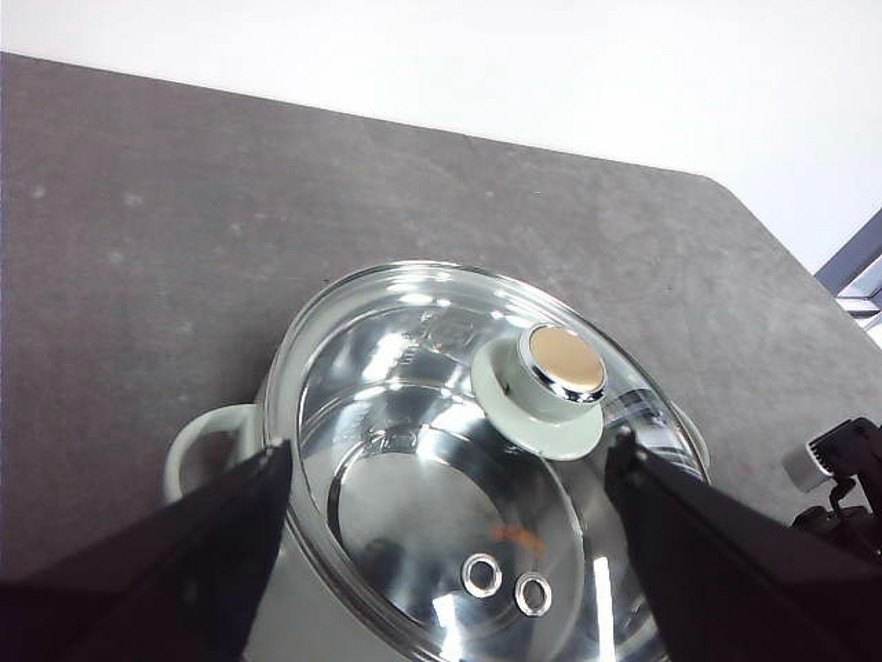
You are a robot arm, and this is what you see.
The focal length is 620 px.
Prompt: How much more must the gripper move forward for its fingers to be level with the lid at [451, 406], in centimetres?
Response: 24.5

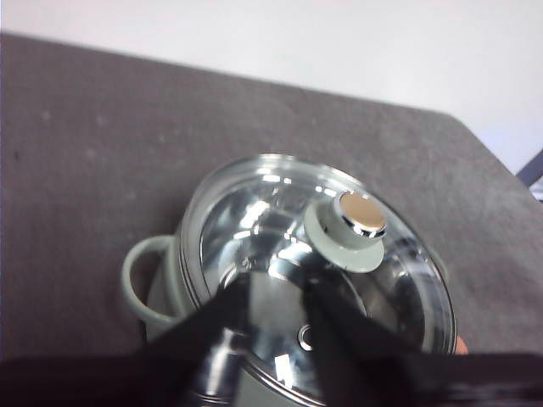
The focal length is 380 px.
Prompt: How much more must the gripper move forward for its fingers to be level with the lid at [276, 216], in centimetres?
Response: 25.0

